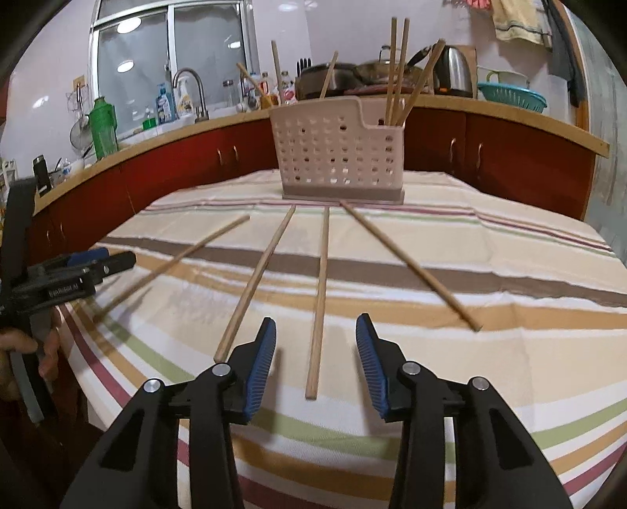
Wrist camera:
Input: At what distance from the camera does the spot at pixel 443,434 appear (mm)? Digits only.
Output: 46
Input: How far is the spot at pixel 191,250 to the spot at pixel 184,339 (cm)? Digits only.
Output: 14.0
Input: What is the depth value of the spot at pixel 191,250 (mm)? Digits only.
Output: 262
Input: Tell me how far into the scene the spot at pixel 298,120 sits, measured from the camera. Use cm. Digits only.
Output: 27.8
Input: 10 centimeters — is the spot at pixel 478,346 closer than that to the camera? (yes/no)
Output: no
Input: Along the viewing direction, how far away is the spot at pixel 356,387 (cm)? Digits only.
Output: 11.6
